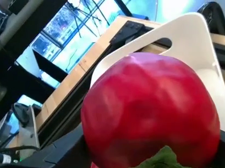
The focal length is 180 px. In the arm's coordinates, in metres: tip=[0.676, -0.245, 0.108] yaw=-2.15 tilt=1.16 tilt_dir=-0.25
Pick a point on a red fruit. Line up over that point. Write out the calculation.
Red fruit: at (152, 131)
Going straight down, the gripper lands at: (147, 127)
Gap right in the image ≈ 0.019 m
Gap up in the image ≈ -0.021 m
Image right, in the arm's axes = (cos(yaw), sin(yaw)) = (cos(-2.15), sin(-2.15)) = (-0.547, -0.837)
Image up, in the arm's axes = (-sin(yaw), cos(yaw)) = (0.837, -0.547)
Move = gap right × image right + gap up × image up = 0.019 × (-0.547, -0.837) + (-0.021) × (0.837, -0.547) = (-0.028, -0.004) m
New position = tip + move = (0.676, -0.245) + (-0.028, -0.004) = (0.648, -0.249) m
Distance to move = √((-0.028)² + (-0.004)²) = 0.028 m
Lined up before the move (within 0.02 m)? 0.028 ≥ 0.02, so no
